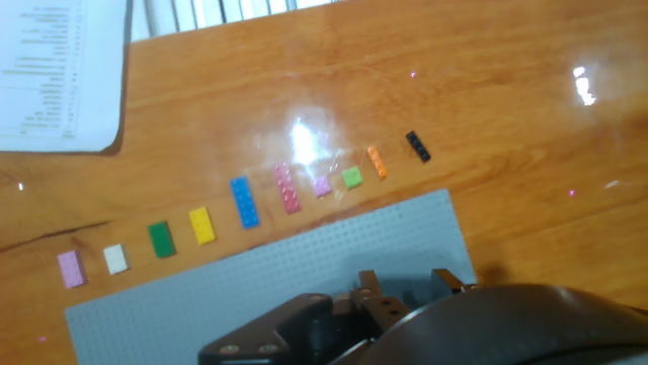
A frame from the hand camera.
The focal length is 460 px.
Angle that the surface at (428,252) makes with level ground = 1 deg
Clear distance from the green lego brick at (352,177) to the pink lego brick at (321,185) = 1.4 cm
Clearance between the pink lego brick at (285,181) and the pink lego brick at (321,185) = 1.7 cm
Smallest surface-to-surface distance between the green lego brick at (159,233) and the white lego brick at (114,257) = 2.7 cm
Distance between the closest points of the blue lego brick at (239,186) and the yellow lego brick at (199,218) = 2.7 cm
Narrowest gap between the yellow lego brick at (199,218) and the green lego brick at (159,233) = 2.2 cm
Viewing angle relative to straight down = 3 deg
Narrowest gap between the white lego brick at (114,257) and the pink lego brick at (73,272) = 2.3 cm
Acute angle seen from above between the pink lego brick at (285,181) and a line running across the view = 71 deg
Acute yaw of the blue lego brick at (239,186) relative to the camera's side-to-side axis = 72 deg
